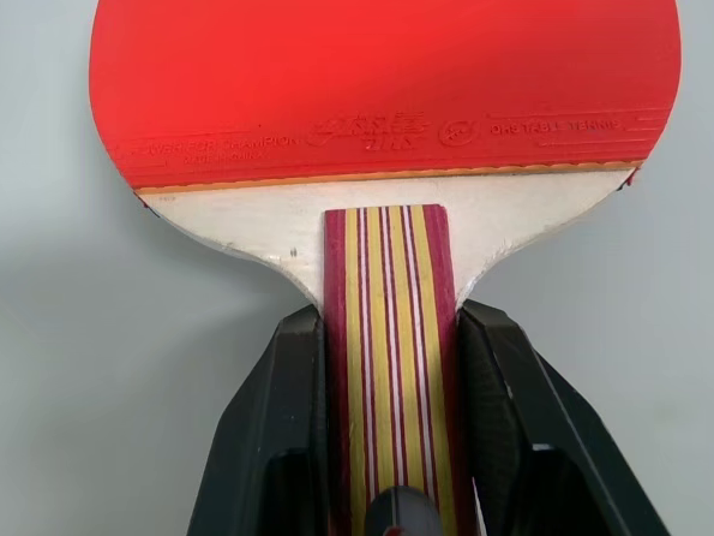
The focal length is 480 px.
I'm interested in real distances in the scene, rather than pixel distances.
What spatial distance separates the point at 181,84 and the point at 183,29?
0.050ft

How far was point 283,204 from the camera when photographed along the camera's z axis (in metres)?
0.098

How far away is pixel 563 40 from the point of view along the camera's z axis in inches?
4.17

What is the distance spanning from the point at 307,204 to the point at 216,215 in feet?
0.064

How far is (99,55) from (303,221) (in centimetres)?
6.2

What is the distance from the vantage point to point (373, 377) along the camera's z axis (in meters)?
0.076

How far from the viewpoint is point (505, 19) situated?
0.108 metres

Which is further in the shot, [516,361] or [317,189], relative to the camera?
[317,189]

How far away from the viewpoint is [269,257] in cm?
9.5

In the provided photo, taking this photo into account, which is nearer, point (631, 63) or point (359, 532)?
point (359, 532)

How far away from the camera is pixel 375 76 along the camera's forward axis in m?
0.105

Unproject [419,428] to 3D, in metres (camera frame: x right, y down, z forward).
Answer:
(0.010, 0.025, 0.074)

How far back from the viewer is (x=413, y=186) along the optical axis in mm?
98

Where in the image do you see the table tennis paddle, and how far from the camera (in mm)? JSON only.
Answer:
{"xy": [383, 76], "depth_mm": 105}

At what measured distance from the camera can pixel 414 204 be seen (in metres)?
0.094

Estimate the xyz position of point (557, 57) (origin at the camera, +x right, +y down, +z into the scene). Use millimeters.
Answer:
(44, -46, 105)
